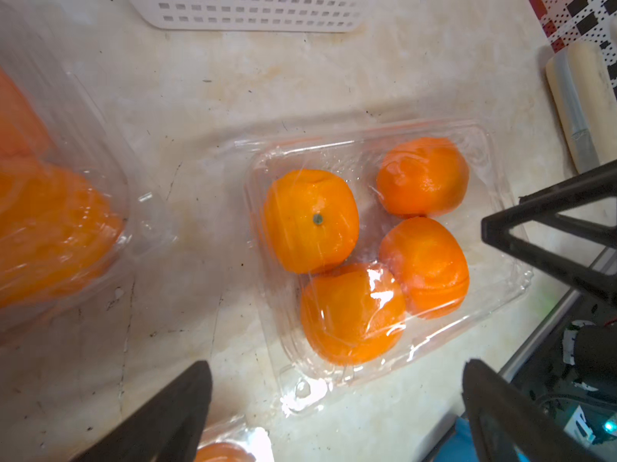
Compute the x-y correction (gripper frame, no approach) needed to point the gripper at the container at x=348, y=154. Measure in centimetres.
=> The alignment correction needed for the container at x=348, y=154 in the gripper's own frame is 1.3 centimetres to the right and 3.3 centimetres up.
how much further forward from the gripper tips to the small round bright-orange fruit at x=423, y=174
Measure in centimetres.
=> The small round bright-orange fruit at x=423, y=174 is 13.6 centimetres ahead.
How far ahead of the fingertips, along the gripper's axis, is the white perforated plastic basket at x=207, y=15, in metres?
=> Roughly 0.217 metres ahead of the tips.
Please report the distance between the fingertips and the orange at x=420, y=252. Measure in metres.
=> I estimate 0.117 metres.
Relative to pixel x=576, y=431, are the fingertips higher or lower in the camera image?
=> The fingertips are higher in the camera image.
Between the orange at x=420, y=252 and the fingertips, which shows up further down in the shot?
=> The fingertips are further down in the shot.
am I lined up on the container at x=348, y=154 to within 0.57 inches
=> no
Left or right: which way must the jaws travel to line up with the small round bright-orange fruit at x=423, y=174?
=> Hmm, right.
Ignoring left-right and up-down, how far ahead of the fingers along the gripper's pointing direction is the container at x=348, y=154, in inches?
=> 7.7 inches along the approach axis.
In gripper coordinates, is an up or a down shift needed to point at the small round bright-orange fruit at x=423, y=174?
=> For pointing at the small round bright-orange fruit at x=423, y=174, the required vertical shift in gripper coordinates is up.
